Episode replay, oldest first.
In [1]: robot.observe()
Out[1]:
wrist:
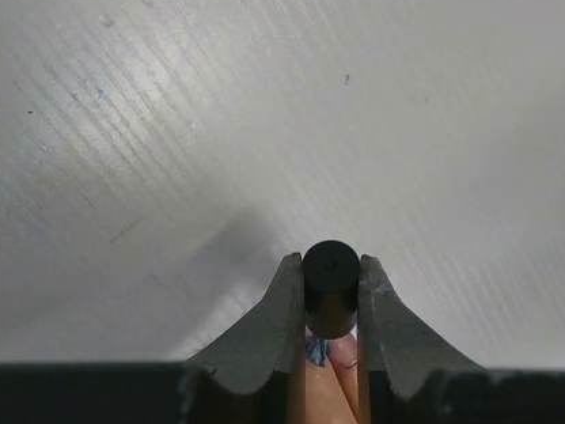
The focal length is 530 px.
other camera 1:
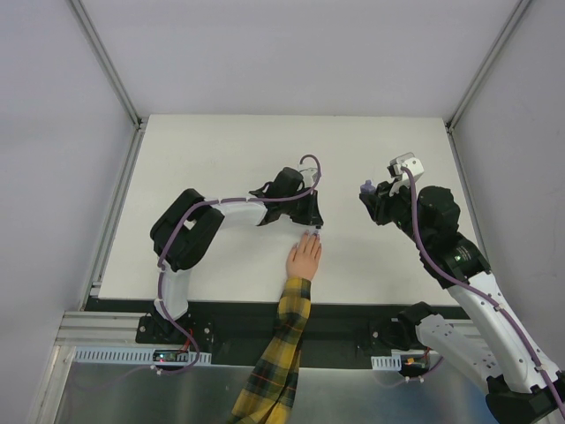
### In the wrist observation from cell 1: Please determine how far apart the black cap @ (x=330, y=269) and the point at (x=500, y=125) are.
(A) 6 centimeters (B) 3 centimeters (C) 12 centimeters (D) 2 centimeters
C

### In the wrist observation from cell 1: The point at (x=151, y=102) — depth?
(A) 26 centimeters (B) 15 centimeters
B

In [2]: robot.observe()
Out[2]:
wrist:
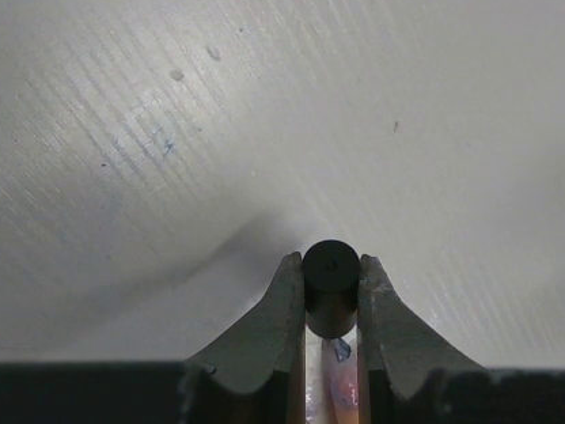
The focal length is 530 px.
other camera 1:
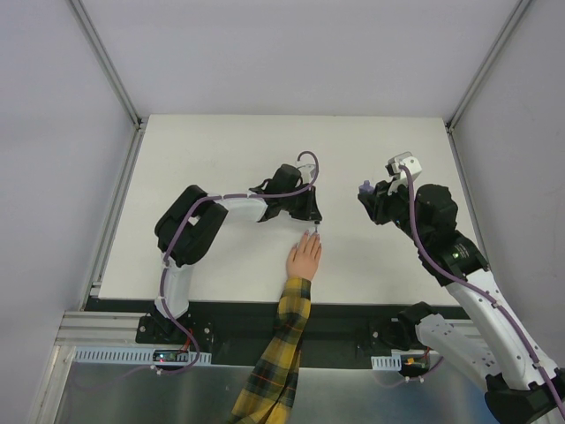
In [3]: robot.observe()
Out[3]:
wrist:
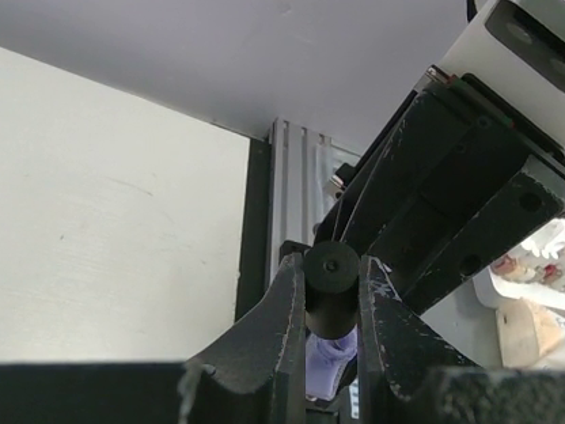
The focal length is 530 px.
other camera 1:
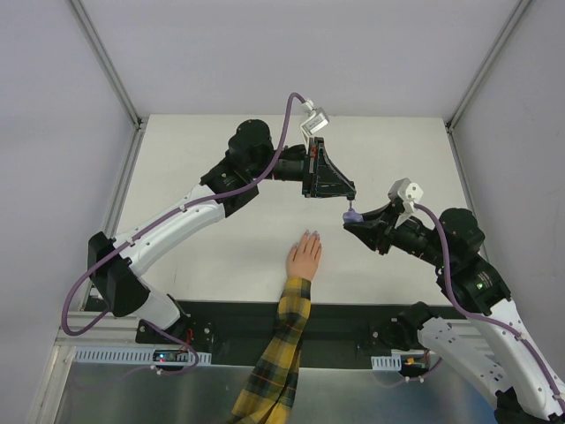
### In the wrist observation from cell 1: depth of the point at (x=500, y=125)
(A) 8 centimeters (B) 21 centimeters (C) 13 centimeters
B

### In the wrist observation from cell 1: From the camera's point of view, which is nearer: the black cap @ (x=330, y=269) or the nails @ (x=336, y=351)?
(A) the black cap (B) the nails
A

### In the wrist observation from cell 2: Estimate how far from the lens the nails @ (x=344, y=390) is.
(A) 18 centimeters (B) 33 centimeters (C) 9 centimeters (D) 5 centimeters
A

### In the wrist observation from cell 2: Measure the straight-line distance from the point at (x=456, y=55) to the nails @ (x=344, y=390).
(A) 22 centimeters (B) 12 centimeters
B

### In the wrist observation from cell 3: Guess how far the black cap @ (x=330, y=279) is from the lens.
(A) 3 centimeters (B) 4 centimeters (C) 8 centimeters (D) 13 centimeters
D

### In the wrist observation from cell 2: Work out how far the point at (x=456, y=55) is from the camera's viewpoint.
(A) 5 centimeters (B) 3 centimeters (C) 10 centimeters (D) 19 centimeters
D

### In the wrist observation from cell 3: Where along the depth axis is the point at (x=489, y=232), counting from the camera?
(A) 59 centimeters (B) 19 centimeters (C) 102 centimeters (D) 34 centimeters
B

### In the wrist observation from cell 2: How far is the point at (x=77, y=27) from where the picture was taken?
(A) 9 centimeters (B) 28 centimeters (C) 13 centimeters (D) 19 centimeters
C

